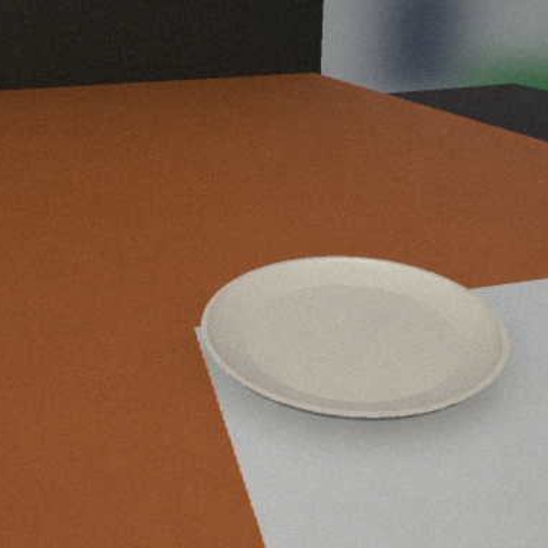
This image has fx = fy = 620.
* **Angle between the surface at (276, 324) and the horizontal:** 0 deg
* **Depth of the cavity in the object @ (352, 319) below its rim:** 0.8cm
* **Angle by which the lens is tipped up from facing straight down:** 64 deg
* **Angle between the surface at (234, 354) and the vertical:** 68 deg
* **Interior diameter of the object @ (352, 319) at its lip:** 12.7cm
